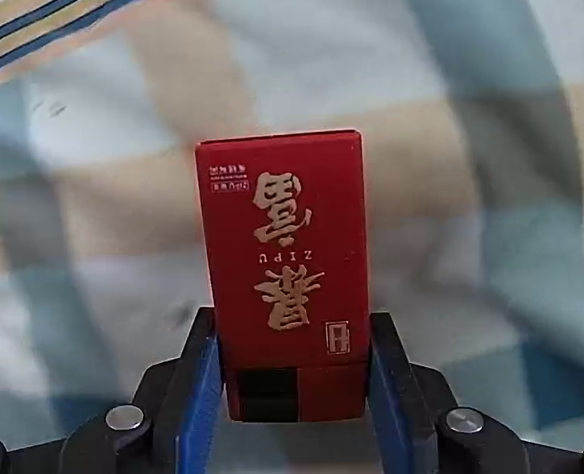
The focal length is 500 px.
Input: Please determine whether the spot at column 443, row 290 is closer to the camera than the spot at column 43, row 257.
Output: yep
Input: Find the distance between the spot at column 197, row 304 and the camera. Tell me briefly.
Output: Roughly 12.9cm.
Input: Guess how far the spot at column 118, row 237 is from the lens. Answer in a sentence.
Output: The spot at column 118, row 237 sits about 13.0cm away.
